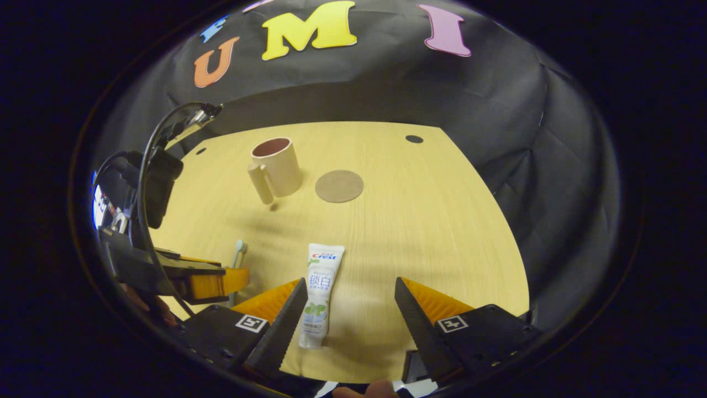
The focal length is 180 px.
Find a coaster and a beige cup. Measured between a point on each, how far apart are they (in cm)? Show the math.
Coaster: pixel (339, 184), depth ~ 34.2 cm
Beige cup: pixel (273, 170), depth ~ 27.5 cm
Difference in the image plane ~ 11.1 cm
Depth difference = 34.2 - 27.5 = 6.7 cm
Straight-line distance = sqrt(difference in the image plane**2 + depth difference**2) = sqrt(11.1**2 + 6.7**2) = 13.0 cm
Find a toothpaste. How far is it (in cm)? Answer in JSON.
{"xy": [325, 255], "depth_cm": 22.1}
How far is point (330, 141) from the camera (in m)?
0.472
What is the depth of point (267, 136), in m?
0.513
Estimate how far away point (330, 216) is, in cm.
29.0
